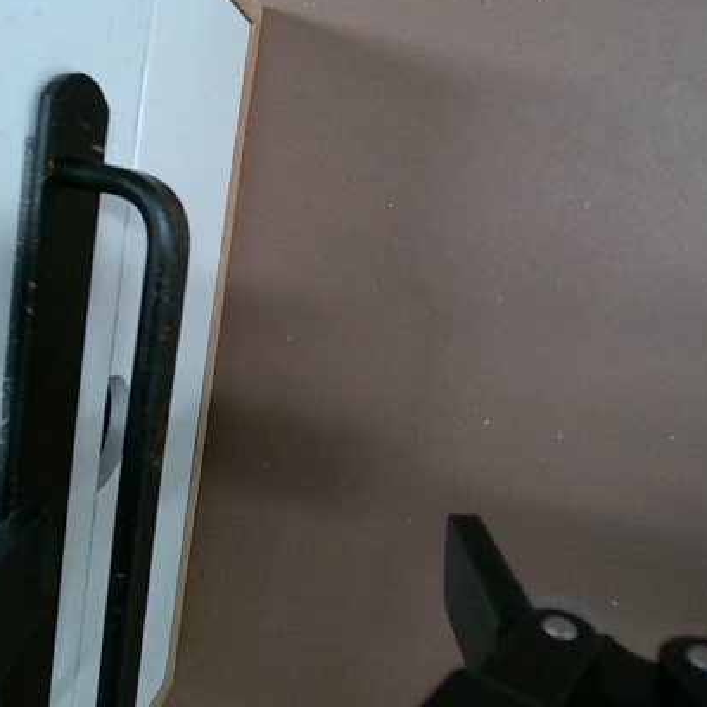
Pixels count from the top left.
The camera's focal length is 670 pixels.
hand lateral shift for the handle bar located at (x=147, y=396): Left by 24mm.
the handle bar located at (x=147, y=396) z-depth: 159mm.
